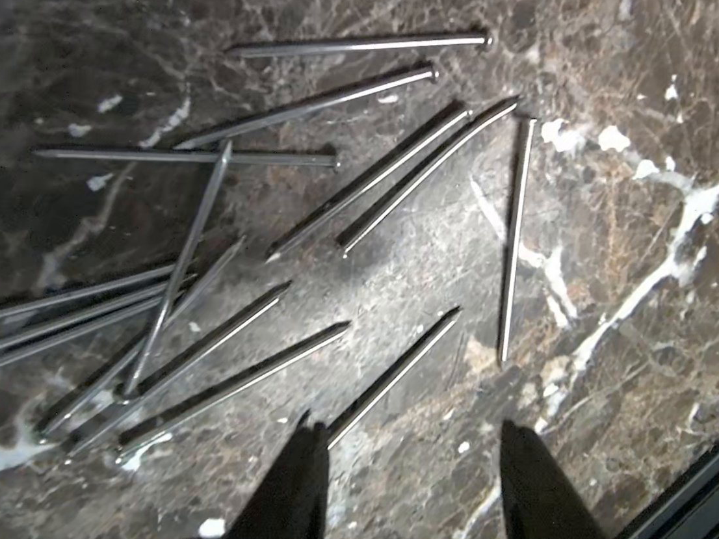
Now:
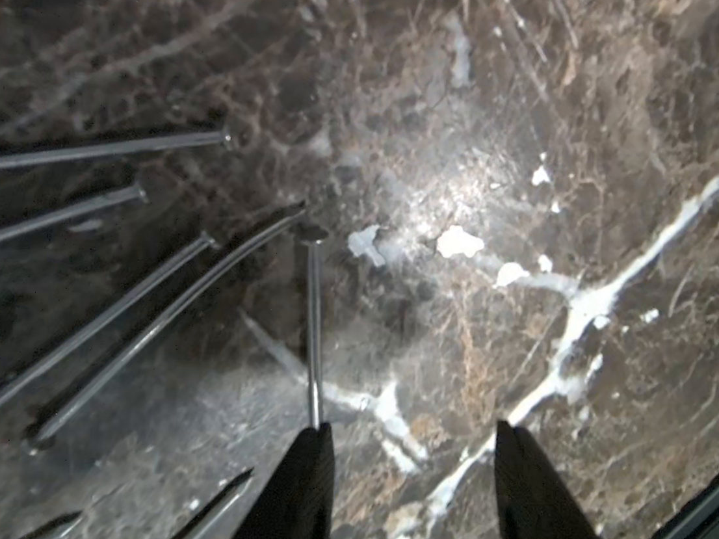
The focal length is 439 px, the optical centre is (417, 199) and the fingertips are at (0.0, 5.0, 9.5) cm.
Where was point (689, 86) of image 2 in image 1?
out of view
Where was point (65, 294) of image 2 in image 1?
[368, 148]
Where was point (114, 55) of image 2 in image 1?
out of view
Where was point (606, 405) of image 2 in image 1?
[707, 292]
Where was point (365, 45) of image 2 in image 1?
out of view
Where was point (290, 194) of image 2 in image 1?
[510, 89]
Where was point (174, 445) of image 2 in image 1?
[414, 276]
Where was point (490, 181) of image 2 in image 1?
[637, 93]
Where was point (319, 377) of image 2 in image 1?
[517, 236]
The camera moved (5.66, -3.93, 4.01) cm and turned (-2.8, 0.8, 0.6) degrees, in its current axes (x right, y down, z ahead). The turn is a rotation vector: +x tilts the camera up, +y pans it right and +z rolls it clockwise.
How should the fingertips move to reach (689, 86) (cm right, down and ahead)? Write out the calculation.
Same point in image 1: out of view, so can't triangulate
Estimated depth ≈ 12.6 cm
Right of the camera ≈ 7.8 cm
Down from the camera ≈ -3.0 cm
From the fingertips = (right, down, depth) − fingertips = (7.8, -3.0, 12.6) − (0.0, 5.0, 9.5) = (7.8, -8.0, 3.1) cm
Is that point where the fingertips would close? no
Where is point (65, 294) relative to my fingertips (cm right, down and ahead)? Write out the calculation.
Same point in image 1: (368, 148)
Lens distortion: small
Corrected for the turn = (368, 148) rotated by (2.8, -0.8, -0.6) degrees = (361, 127)
Disparity in x = 361 − 65 = 296 px
Pixels from centre = 361 − 417 = -56 px
Depth = (focal length × move right − pixels from centre × move ahead) / disparity = (439 × 5.66 − (-56) × 4.01) / 296 = (2484.74 − (-224.56)) / 296 = 2709.3 / 296 = 9.2 cm
Right of the camera = (x − centre x) × depth / focal length = (65 − 417) × 9.2 / 439 = -7.4 cm
Down from the camera = (y − centre y) × depth / focal length = (294 − 199) × 9.2 / 439 = 2.0 cm
From the fingertips = (right, down, depth) − fingertips = (-7.4, 2.0, 9.2) − (0.0, 5.0, 9.5) = (-7.4, -3.0, -0.3) cm
Is that point where the fingertips would close? no
